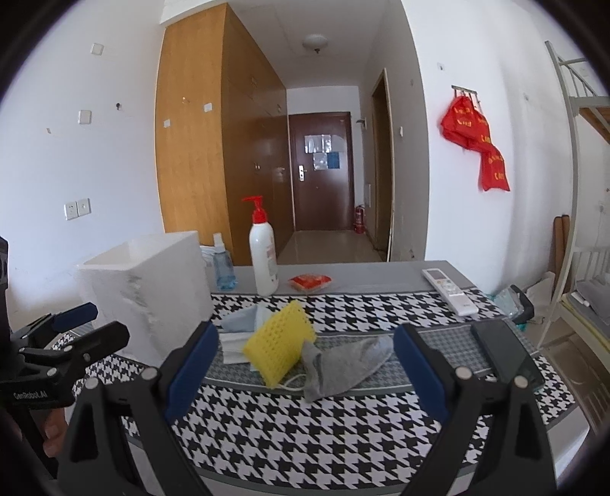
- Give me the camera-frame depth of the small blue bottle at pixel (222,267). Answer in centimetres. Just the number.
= 49.3
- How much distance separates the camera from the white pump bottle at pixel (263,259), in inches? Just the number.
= 17.5
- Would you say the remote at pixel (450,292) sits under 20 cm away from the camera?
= No.
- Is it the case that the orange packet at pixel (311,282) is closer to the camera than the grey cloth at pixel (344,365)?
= No.
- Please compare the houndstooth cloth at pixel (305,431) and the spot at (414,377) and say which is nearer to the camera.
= spot at (414,377)
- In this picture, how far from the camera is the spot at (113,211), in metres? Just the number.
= 1.032
